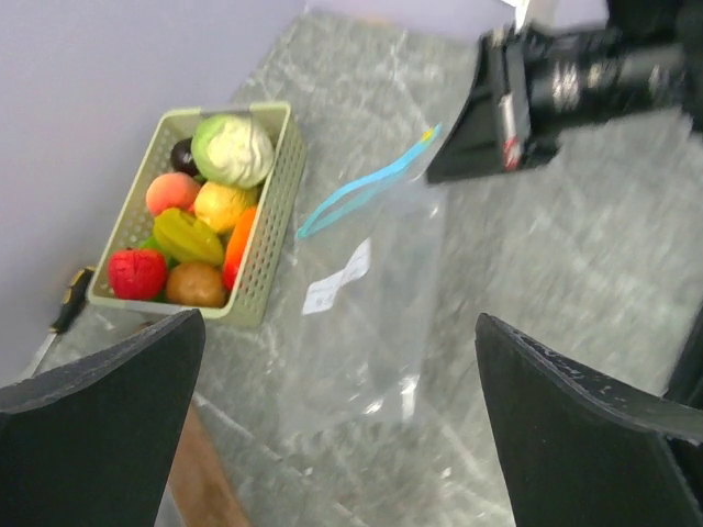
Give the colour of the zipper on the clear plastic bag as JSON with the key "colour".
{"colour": "blue"}
Can you tell how far the basket at x=274, y=209 is from the camera, in mm? Format: JSON
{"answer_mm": 589}
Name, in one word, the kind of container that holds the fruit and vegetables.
Basket
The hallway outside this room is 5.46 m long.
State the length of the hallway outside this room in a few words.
5.46 m long
Distance from camera: which is greater, pixel x=64, y=432 or pixel x=659, y=194? Format: JSON
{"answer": "pixel x=659, y=194"}
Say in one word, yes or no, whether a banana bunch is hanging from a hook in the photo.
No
In three-dimensional space, how far apart are the basket at x=274, y=209 and the food at x=191, y=231, in mm? Format: JSON
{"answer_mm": 109}
